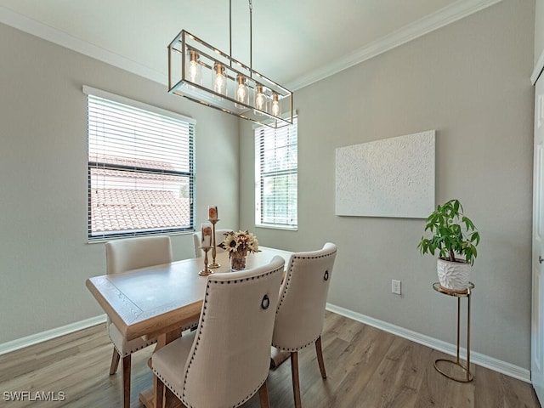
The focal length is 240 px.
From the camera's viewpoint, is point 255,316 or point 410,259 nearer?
point 255,316

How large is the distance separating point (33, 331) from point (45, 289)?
354 mm

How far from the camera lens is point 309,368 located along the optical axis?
180 cm

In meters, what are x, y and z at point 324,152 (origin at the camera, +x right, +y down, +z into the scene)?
(0.60, -0.59, 2.76)

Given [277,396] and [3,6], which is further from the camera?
[3,6]

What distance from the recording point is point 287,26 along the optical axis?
212cm

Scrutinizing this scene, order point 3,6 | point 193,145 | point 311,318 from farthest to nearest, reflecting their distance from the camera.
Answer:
point 193,145 > point 3,6 > point 311,318

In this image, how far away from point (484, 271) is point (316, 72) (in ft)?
8.13

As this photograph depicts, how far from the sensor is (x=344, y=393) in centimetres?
157

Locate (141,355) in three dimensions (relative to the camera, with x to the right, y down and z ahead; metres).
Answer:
(-1.04, 1.21, 1.94)

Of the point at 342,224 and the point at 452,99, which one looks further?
the point at 342,224

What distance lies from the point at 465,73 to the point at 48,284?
3958 millimetres

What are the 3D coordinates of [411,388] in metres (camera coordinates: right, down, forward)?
(0.93, 1.22, 1.61)

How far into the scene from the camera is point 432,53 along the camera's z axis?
80.8 inches

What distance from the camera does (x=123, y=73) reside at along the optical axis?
2.59 metres

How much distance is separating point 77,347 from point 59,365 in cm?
23

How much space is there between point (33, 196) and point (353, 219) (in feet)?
9.72

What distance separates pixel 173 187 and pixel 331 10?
8.04ft

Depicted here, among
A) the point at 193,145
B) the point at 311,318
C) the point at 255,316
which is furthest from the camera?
the point at 193,145

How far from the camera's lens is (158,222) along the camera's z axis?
9.54 feet

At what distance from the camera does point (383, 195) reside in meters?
2.29

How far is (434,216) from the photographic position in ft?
5.56

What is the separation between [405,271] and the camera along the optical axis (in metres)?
2.20
